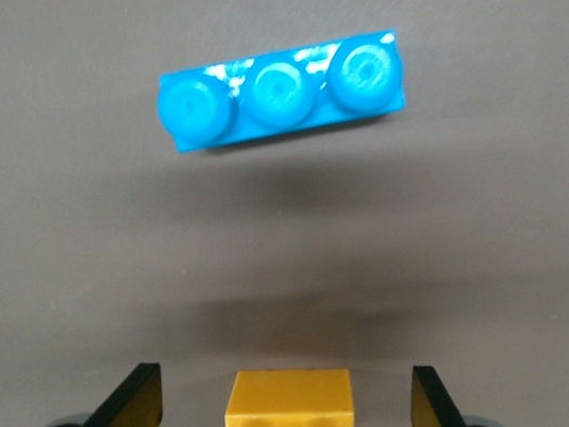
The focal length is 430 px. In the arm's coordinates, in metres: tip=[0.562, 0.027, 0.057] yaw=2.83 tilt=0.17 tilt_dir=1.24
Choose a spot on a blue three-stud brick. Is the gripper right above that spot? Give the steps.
Blue three-stud brick: at (341, 80)
Going straight down, the gripper lands at: (295, 300)
Error right in the picture ≈ 0.023 m
Error up in the picture ≈ 0.109 m
Picture right, in the arm's axes = (cos(yaw), sin(yaw)) = (cos(2.83), sin(2.83)) = (-0.952, 0.307)
Picture up, in the arm's axes = (-sin(yaw), cos(yaw)) = (-0.307, -0.952)
Move = error right * picture right + error up * picture up = 0.023 * (-0.952, 0.307) + 0.109 * (-0.307, -0.952) = (-0.055, -0.097) m
Goal = tip + move = (0.562, 0.027) + (-0.055, -0.097) = (0.507, -0.070) m
Length of the move = sqrt((-0.055)^2 + (-0.097)^2) = 0.112 m
Lined up (within 0.02 m)? 0.112 >= 0.02, so no
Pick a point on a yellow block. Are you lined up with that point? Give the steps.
Yellow block: at (288, 416)
Going straight down, the gripper lands at: (295, 300)
Error right in the picture ≈ -0.004 m
Error up in the picture ≈ -0.044 m
Picture right, in the arm's axes = (cos(yaw), sin(yaw)) = (cos(2.83), sin(2.83)) = (-0.952, 0.307)
Picture up, in the arm's axes = (-sin(yaw), cos(yaw)) = (-0.307, -0.952)
Move = error right * picture right + error up * picture up = -0.004 * (-0.952, 0.307) + (-0.044) * (-0.307, -0.952) = (0.017, 0.041) m
Goal = tip + move = (0.562, 0.027) + (0.017, 0.041) = (0.579, 0.068) m
Length of the move = sqrt(0.017^2 + 0.041^2) = 0.044 m
Lined up (within 0.02 m)? 0.044 >= 0.02, so no
